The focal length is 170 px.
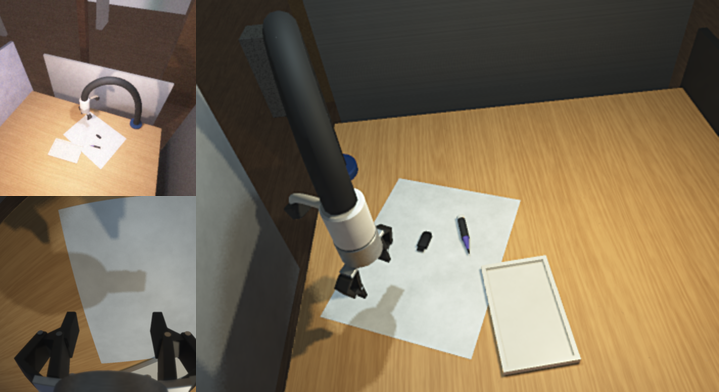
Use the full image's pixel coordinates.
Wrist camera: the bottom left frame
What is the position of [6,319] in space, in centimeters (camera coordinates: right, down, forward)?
(-16.4, 4.4, 27.4)

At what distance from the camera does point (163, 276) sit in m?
0.208

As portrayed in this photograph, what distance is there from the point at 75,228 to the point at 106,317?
0.435ft

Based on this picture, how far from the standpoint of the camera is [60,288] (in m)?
0.231

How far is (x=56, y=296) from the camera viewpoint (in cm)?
23.9

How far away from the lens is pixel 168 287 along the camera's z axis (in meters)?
0.216

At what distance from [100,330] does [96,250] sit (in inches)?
4.98

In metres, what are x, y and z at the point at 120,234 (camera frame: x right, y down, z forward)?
(0.025, -0.069, 0.186)

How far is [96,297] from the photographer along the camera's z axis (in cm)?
23.3

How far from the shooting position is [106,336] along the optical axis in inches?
10.65

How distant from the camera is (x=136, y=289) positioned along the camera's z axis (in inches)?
8.71

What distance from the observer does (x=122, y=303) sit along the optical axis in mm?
235

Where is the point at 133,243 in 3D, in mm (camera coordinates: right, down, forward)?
(40, -60, 190)

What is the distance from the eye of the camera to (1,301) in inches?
10.01
